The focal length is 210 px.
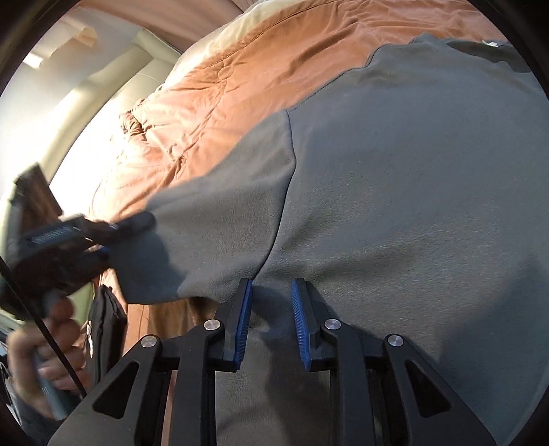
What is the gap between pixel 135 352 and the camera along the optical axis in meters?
0.065

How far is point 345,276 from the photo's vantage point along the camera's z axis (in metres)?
0.119

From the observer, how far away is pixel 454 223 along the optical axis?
8.9 cm

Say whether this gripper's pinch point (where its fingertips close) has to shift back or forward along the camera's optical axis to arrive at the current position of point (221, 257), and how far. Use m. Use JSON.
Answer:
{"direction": "forward", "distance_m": 0.039}

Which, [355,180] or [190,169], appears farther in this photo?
[190,169]

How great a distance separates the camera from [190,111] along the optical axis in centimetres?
56.0

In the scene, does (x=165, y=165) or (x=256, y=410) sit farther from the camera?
(x=165, y=165)

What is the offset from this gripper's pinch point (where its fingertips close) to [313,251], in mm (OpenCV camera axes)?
(25, -24, 6)

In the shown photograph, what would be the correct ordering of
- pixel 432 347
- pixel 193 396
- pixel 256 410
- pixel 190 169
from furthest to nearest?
1. pixel 190 169
2. pixel 256 410
3. pixel 432 347
4. pixel 193 396

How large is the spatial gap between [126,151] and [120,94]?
616mm

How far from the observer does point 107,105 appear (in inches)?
29.26

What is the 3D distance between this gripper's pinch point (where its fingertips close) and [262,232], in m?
0.050

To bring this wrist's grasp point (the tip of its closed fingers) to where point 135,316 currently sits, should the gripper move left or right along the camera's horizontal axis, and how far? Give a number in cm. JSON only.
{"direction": "left", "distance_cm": 23.9}

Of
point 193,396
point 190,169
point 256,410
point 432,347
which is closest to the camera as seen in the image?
point 193,396

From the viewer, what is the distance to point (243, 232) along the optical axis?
16.9cm

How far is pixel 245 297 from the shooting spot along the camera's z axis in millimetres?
111

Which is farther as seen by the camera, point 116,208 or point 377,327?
point 116,208

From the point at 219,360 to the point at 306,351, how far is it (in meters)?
0.034

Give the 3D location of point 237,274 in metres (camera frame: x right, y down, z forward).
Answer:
(-0.025, 0.031, 0.155)

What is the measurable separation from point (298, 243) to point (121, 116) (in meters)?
1.152

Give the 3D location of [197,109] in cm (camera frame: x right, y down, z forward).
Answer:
(-22.0, -36.5, 55.1)

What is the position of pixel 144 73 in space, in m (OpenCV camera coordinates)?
(-0.783, -0.979, 0.898)

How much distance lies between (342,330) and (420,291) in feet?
0.161

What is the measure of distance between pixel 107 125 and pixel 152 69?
541 millimetres

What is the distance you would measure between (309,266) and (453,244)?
88 mm

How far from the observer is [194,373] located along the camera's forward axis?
5.7 cm

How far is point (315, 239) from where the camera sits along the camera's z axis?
5.47 inches
